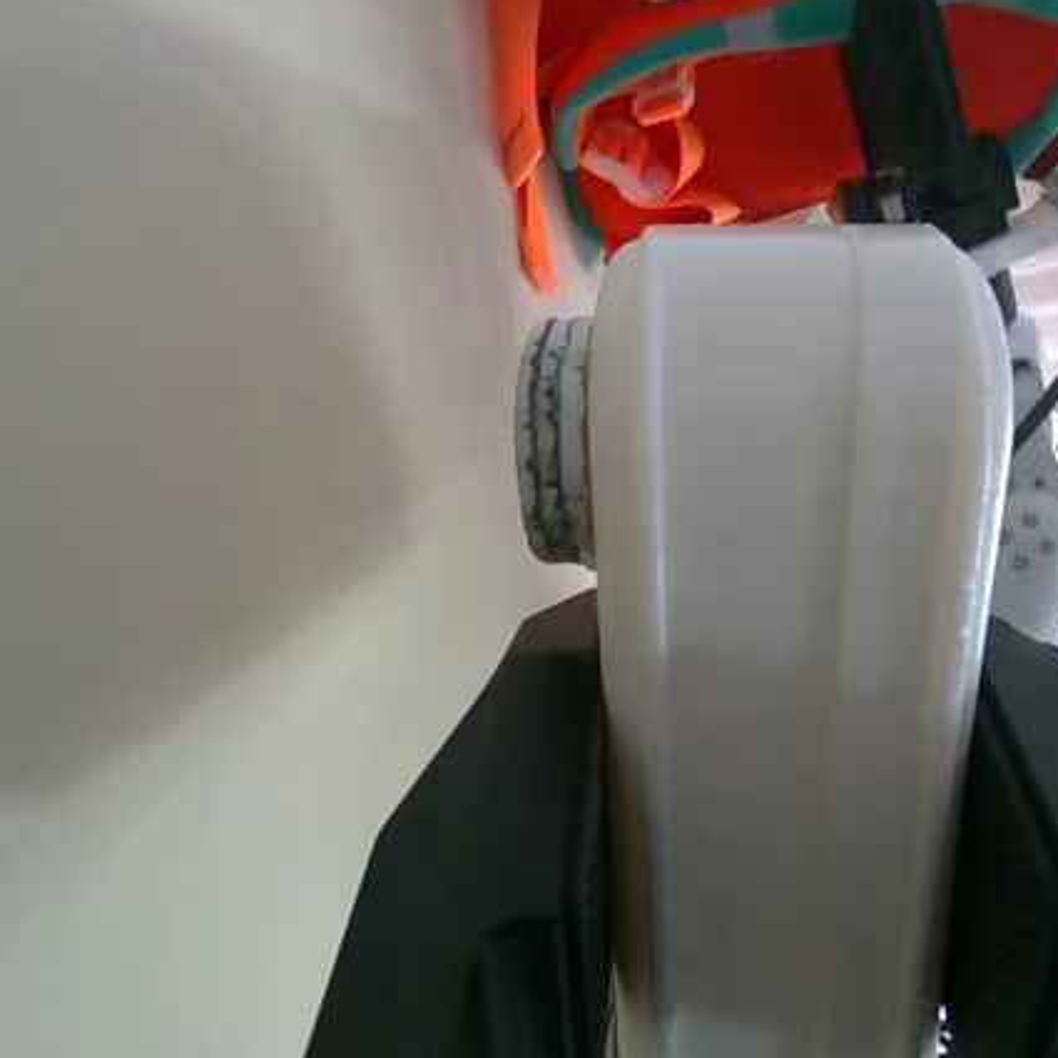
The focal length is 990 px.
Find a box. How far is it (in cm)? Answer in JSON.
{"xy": [787, 571], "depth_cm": 6.2}
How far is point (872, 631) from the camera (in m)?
0.062
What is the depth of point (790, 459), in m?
0.062
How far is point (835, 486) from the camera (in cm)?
6.2
